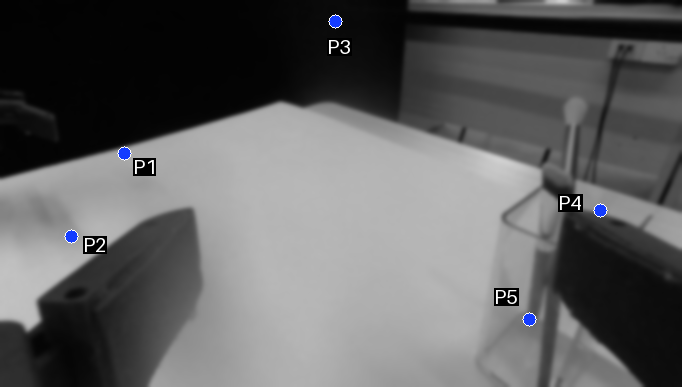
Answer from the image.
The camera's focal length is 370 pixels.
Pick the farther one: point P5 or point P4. Point P4.
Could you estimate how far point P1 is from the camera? Around 52 centimetres.
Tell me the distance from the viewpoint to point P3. Around 116 centimetres.
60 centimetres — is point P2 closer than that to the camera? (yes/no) Yes.
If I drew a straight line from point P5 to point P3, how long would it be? Around 116 centimetres.
